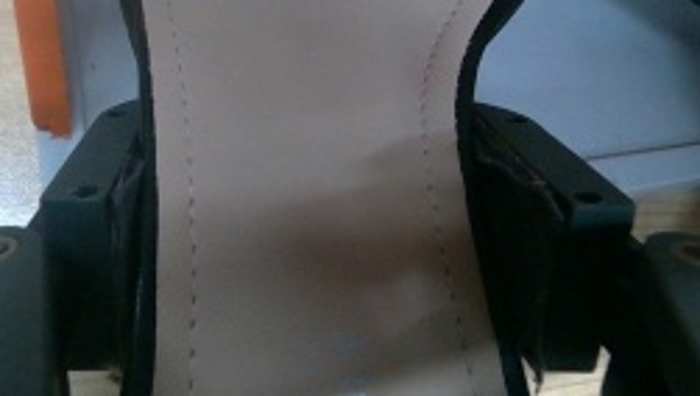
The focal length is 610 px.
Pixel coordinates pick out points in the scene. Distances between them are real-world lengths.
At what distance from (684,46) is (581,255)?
0.140 m

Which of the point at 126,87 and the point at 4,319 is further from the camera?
the point at 126,87

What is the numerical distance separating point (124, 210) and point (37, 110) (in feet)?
0.159

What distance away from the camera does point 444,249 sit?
8.4cm

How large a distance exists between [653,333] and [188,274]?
0.174 feet

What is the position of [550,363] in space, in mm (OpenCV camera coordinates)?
(25, 21, 82)

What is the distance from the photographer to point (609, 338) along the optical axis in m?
0.080

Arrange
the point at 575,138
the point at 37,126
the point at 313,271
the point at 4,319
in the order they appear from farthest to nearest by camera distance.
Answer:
the point at 575,138, the point at 37,126, the point at 313,271, the point at 4,319

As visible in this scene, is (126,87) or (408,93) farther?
(126,87)

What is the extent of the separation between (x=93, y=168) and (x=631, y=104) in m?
0.151

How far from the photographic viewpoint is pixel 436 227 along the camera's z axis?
8.5cm

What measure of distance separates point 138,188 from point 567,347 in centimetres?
5.9

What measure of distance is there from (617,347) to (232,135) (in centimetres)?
5.5

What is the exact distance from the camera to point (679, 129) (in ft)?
0.592

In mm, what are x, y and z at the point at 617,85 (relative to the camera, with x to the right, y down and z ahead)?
(73, -32, 176)

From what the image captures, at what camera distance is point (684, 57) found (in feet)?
0.612

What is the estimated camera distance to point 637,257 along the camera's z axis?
0.251 feet

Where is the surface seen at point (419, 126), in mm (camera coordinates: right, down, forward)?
(10, -10, 88)

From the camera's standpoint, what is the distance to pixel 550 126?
0.538 ft

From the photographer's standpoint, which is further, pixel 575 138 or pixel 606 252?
pixel 575 138

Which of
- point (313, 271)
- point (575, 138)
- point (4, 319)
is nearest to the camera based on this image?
point (4, 319)

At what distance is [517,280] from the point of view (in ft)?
0.276

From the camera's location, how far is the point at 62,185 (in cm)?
7.3
